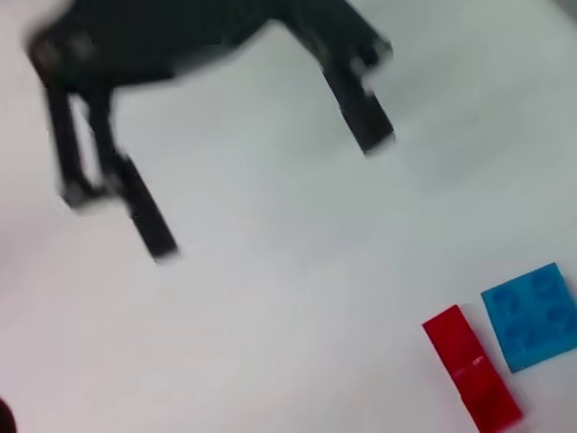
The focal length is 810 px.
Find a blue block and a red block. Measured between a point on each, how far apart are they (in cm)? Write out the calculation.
Blue block: pixel (535, 319), depth ~ 30.1 cm
Red block: pixel (488, 399), depth ~ 28.6 cm
Gap in the image plane ~ 3.1 cm
Depth gap = 30.1 - 28.6 = 1.5 cm
Straight-line distance = sqrt(gap in the image plane**2 + depth gap**2) = sqrt(3.1**2 + 1.5**2) = 3.4 cm
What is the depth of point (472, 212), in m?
0.356
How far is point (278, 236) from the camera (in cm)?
38.6
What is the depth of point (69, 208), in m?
0.455
